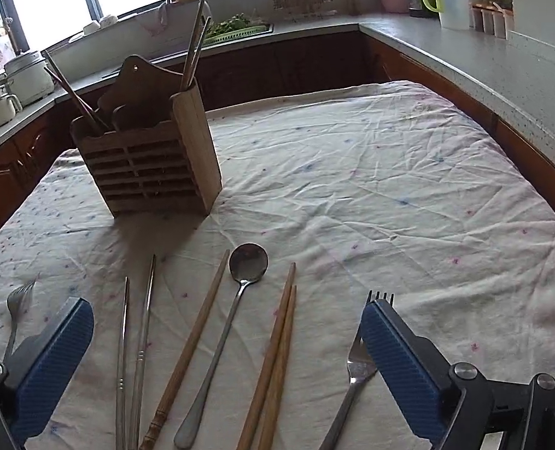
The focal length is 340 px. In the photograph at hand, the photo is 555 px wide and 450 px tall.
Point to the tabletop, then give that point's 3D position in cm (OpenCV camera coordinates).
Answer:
(409, 169), at (15.8, -6.3, 37.5)

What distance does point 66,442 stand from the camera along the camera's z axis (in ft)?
0.566

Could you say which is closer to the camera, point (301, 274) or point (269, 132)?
point (301, 274)

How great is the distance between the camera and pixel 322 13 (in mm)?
1414

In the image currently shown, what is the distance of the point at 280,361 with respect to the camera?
0.218m

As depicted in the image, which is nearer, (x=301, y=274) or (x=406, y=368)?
(x=406, y=368)

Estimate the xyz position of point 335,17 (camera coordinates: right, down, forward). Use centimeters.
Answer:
(30.0, -93.6, 131.8)

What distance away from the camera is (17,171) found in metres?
1.061

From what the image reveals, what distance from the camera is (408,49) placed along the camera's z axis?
697 mm

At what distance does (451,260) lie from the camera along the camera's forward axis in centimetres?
26.0

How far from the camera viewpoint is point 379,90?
0.575 m

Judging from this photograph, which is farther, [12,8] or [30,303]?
[12,8]

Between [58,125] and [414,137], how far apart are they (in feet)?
5.130

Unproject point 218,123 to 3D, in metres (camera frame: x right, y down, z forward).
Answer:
(-0.104, -0.184, 0.587)

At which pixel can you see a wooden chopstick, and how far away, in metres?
[187, 355], 0.232 metres

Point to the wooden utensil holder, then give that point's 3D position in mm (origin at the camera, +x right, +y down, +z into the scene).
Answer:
(151,158), at (-134, -71, 340)

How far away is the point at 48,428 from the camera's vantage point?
18.0 cm

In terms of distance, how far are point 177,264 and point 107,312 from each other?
8.3cm

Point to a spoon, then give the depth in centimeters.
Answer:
(226, 333), 24.6 centimeters

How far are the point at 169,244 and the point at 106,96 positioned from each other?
0.678ft

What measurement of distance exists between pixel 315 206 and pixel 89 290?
249 mm
